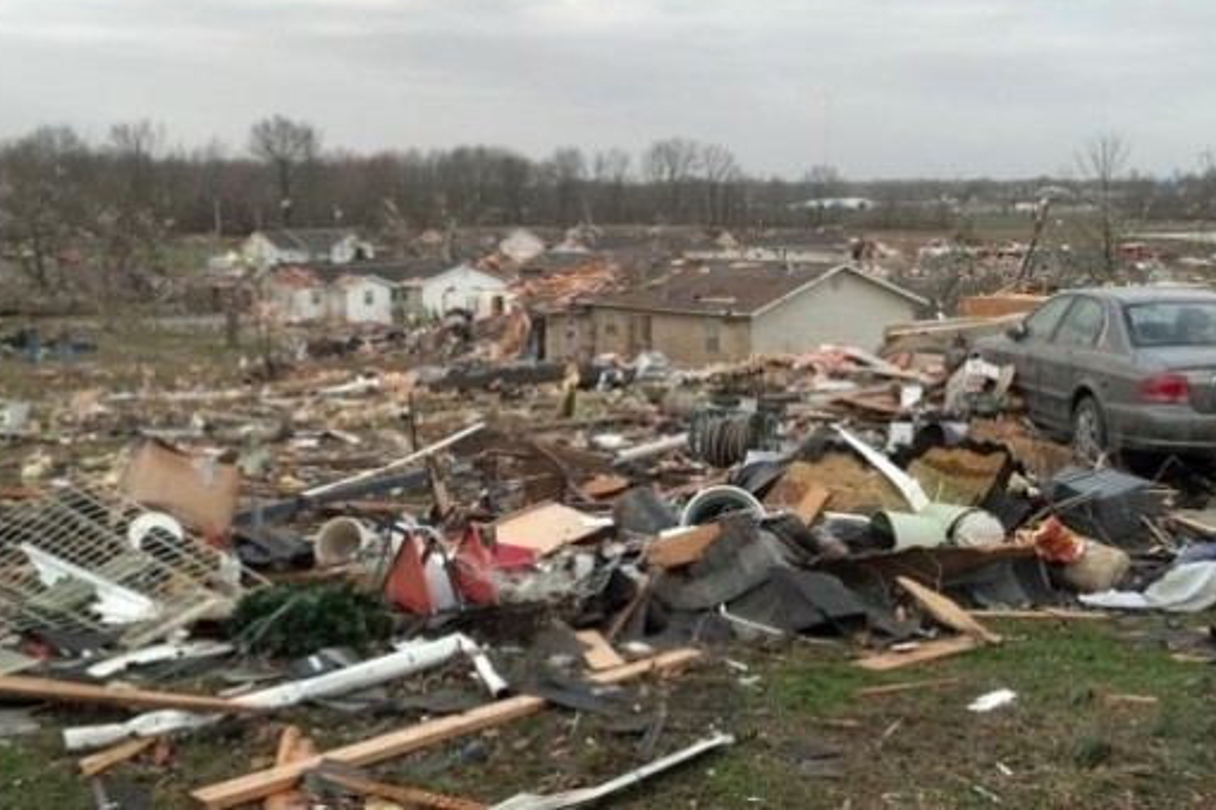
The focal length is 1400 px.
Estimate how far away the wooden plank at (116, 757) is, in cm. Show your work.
Endpoints: (79, 770), (158, 739)
Physical size ≈ 32.2 cm
Size in pixels = √((158 − 79)² + (770 − 739)²) = 85 px
Distance = focal length × physical size / size in pixels = 1400 × 32.2 / 85 = 530.4 cm
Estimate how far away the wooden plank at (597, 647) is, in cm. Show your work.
Endpoints: (579, 630), (611, 668)
Physical size ≈ 23.5 cm
Size in pixels = √((611 − 579)² + (668 − 630)²) = 50 px
Distance = focal length × physical size / size in pixels = 1400 × 23.5 / 50 = 658.0 cm
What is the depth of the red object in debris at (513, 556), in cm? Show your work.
Endpoints: (493, 555), (537, 562)
Physical size ≈ 26.7 cm
Size in pixels = √((537 − 493)² + (562 − 555)²) = 45 px
Distance = focal length × physical size / size in pixels = 1400 × 26.7 / 45 = 830.7 cm
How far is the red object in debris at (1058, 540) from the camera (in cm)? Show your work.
Endpoints: (1037, 528), (1078, 559)
Physical size ≈ 30.7 cm
Size in pixels = √((1078 − 1037)² + (559 − 528)²) = 51 px
Distance = focal length × physical size / size in pixels = 1400 × 30.7 / 51 = 842.7 cm
